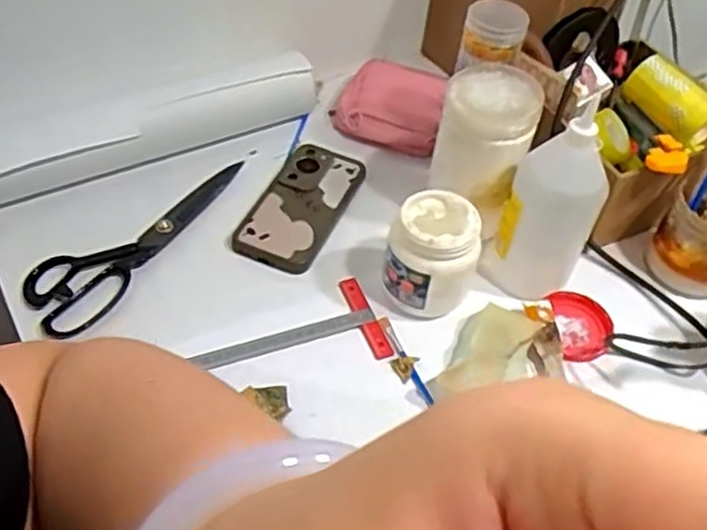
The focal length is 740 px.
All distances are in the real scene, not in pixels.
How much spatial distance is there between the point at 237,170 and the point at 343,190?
0.111 metres

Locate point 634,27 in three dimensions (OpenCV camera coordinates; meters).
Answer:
(0.305, -0.259, 0.803)

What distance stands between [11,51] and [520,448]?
2.083ft

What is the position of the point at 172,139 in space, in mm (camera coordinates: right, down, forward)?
(-188, -130, 764)

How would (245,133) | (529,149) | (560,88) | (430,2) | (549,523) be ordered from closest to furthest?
(549,523)
(529,149)
(560,88)
(245,133)
(430,2)

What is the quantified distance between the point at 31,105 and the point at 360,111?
331 mm

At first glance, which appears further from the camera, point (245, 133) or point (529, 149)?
point (245, 133)

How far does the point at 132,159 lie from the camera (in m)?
0.748

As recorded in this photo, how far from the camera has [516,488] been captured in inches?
4.20

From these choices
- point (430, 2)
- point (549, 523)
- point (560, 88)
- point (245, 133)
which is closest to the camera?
point (549, 523)

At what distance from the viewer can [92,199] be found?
75.0cm

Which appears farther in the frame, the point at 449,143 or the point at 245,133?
the point at 245,133

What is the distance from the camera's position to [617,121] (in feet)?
2.297

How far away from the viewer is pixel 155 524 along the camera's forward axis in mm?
174

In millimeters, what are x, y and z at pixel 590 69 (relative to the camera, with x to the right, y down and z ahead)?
(236, -195, 736)

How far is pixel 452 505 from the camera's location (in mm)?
111

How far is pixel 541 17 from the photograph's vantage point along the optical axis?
744 mm

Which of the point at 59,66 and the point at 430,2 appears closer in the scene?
the point at 59,66

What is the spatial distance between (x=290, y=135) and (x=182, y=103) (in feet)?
0.446

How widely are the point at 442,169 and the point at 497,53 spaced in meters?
0.115

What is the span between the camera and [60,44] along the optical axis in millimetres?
624

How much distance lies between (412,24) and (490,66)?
295 mm

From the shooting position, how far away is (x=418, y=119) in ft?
2.646
